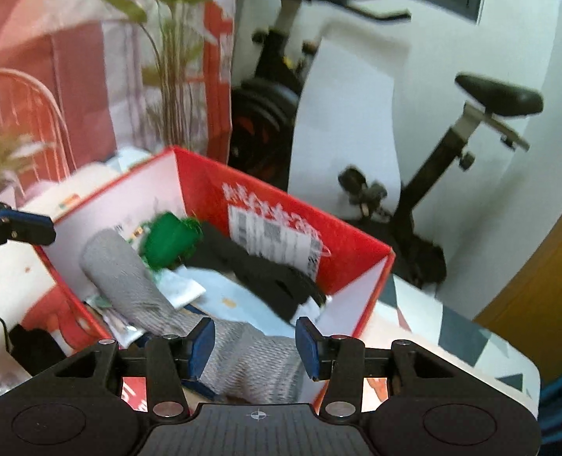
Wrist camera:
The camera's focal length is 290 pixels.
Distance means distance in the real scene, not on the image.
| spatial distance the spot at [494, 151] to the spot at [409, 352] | 1.070m. |
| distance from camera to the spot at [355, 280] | 0.318m. |
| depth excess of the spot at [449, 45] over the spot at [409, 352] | 0.630m. |
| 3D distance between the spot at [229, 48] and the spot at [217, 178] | 0.587m. |
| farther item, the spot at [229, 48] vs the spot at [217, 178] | The spot at [229, 48]. |
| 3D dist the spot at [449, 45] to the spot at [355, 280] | 0.919m. |
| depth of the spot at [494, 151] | 0.808m. |
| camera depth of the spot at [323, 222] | 0.306m. |
